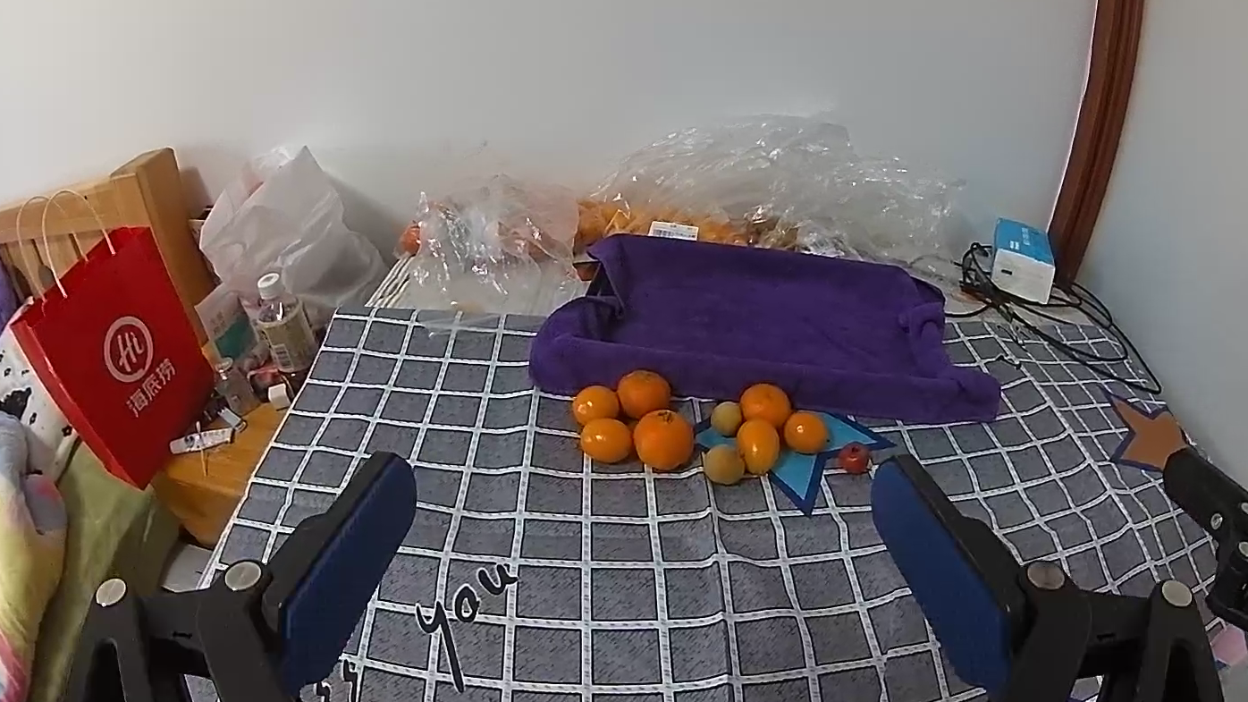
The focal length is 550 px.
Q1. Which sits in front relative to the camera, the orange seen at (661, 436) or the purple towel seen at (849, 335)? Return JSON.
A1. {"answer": "orange"}

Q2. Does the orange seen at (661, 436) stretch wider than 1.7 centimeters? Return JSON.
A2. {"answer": true}

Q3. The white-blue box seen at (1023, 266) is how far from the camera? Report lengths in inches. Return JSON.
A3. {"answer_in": 23.0}

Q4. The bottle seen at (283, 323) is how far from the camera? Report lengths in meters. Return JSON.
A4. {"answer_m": 0.512}

